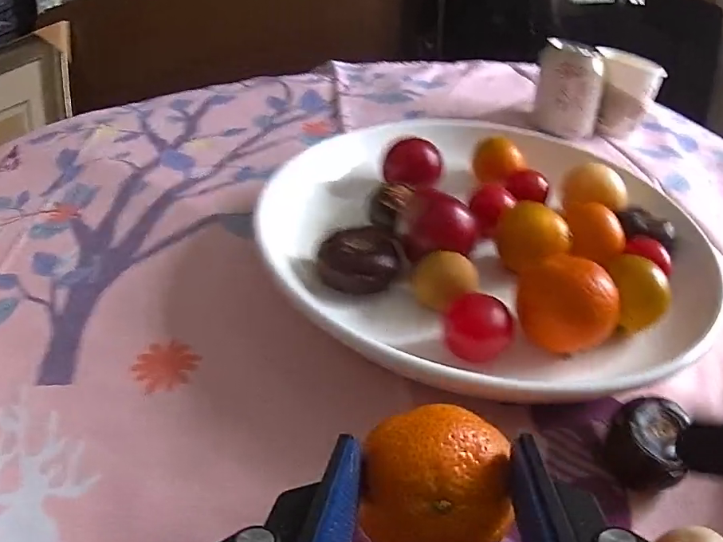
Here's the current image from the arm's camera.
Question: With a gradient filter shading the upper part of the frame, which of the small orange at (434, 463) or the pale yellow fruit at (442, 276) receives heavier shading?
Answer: The pale yellow fruit.

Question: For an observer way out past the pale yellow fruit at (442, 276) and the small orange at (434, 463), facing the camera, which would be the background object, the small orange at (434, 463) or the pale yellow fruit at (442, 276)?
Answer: The small orange.

